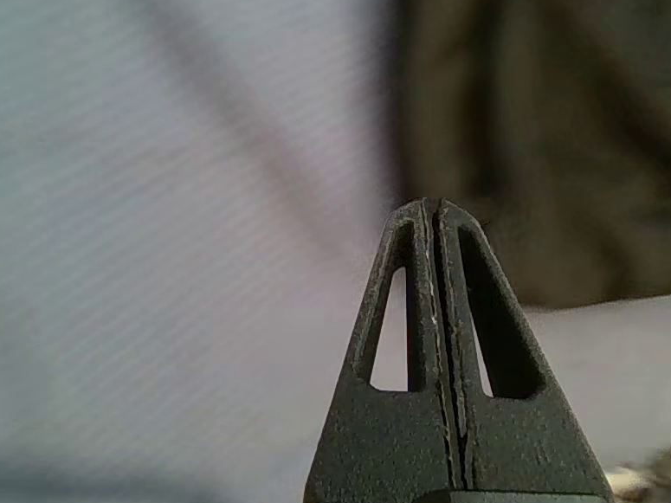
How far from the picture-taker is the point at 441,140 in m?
0.332

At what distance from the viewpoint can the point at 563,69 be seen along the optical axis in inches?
14.30

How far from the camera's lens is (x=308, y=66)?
0.327 metres

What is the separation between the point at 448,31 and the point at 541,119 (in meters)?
0.085

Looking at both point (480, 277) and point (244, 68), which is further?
point (244, 68)

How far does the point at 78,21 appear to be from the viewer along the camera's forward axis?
0.287 metres

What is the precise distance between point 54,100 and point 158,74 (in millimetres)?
51

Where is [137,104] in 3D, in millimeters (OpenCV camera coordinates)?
(-99, -75, 291)

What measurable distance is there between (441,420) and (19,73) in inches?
10.95

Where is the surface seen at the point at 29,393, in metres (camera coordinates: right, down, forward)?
(-0.132, 0.061, 0.255)

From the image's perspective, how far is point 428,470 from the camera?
71 mm

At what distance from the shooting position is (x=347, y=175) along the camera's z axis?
1.053ft

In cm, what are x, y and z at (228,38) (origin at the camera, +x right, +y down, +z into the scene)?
(-5.9, -11.9, 31.6)

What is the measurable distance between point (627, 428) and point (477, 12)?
386mm

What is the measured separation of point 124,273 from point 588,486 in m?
0.242

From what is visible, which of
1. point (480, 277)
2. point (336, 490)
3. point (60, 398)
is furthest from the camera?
point (60, 398)

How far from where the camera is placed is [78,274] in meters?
0.263

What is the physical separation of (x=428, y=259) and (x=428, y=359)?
24 mm

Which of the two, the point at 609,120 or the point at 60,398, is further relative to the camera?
the point at 609,120

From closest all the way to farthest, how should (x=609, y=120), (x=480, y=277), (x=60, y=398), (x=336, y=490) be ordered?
1. (x=336, y=490)
2. (x=480, y=277)
3. (x=60, y=398)
4. (x=609, y=120)

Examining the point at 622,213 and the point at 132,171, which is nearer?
the point at 132,171

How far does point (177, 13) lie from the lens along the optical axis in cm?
30.8

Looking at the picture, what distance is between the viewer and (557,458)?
72 mm
